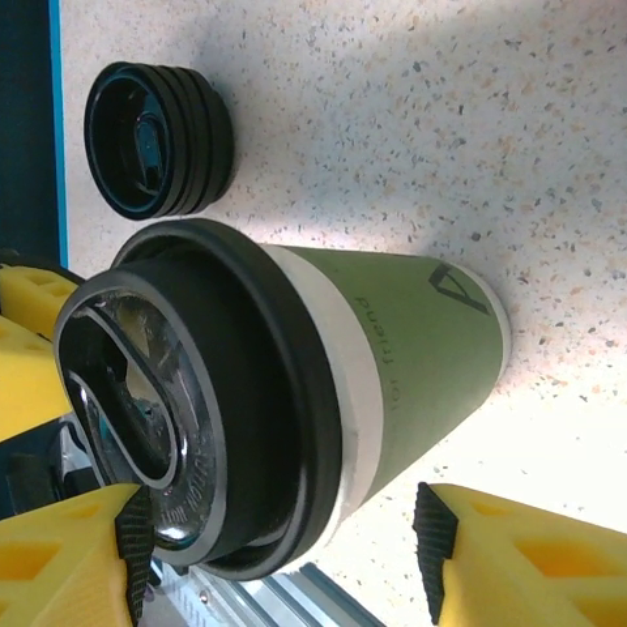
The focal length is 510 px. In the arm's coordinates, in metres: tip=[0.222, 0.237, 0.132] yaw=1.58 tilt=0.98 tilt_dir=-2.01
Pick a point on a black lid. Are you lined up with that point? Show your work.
Black lid: pixel (225, 421)
Where the gripper would land if it went straight down: (320, 495)
Offset right in the image: about -0.005 m
Offset up in the image: about 0.017 m
Image right, in the arm's axes = (cos(yaw), sin(yaw)) = (cos(1.58), sin(1.58)) = (-0.009, 1.000)
Image up, in the arm's axes = (-sin(yaw), cos(yaw)) = (-1.000, -0.009)
Move = offset right * image right + offset up * image up = -0.005 * (-0.009, 1.000) + 0.017 * (-1.000, -0.009) = (-0.017, -0.005) m
Target = tip + move = (0.222, 0.237) + (-0.017, -0.005) = (0.205, 0.232) m
Length of the move = sqrt((-0.017)^2 + (-0.005)^2) = 0.018 m
Lined up (within 0.02 m)? 0.018 < 0.02, so yes
